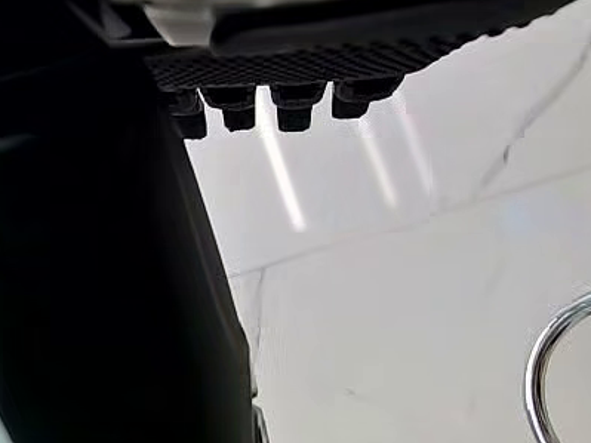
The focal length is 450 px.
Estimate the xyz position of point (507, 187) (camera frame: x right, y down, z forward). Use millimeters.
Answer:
(248, -40, 555)

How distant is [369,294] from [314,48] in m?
0.62

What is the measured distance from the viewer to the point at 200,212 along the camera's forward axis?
57 millimetres

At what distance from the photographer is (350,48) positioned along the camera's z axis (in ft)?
0.22

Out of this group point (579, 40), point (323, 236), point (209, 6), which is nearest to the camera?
point (209, 6)

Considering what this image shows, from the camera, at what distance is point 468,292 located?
1.918ft

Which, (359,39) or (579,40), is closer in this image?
(359,39)

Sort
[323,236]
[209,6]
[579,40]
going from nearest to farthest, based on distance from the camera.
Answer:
[209,6] < [579,40] < [323,236]

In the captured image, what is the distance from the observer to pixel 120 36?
5.1cm

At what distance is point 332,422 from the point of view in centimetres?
71.7

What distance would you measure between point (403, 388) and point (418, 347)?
6.8cm

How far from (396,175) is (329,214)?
0.12 m

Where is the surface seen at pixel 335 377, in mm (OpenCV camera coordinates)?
(61, 240, 703)

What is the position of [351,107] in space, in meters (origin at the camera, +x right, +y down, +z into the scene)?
(0.016, -0.033, 0.132)

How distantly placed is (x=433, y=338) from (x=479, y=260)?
0.12 meters

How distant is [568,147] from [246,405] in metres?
0.56

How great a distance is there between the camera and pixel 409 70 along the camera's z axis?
79 mm

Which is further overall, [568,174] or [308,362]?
[308,362]

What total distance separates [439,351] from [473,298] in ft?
0.29

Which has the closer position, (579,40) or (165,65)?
(165,65)

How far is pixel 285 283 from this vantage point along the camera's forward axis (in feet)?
2.42

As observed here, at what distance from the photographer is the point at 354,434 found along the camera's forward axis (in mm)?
696

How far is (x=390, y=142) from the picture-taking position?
0.62 m
